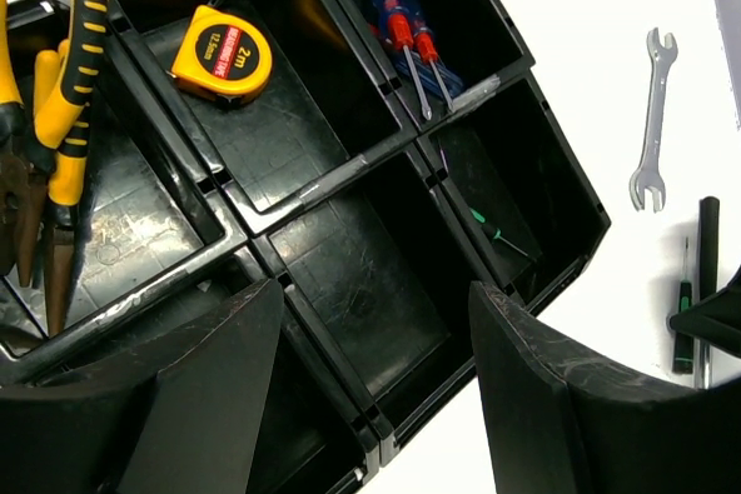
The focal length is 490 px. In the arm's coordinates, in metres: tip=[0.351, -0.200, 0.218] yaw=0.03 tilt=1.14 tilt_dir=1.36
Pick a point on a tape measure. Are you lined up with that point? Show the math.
Tape measure: pixel (225, 55)
Where the gripper would land if it went straight down: (242, 314)
Offset right in the picture ~ -0.027 m
Offset up in the picture ~ 0.163 m
Picture right, in the arm's axes = (cos(yaw), sin(yaw)) = (cos(0.03), sin(0.03)) = (1.000, 0.030)
Picture up, in the arm's axes = (-sin(yaw), cos(yaw)) = (-0.030, 1.000)
Move = offset right * picture right + offset up * picture up = -0.027 * (1.000, 0.030) + 0.163 * (-0.030, 1.000) = (-0.032, 0.162) m
New position = tip + move = (0.351, -0.200) + (-0.032, 0.162) = (0.319, -0.038) m
Distance to move = sqrt((-0.032)**2 + 0.162**2) = 0.165 m
Lined up (within 0.02 m)? 0.165 >= 0.02, so no
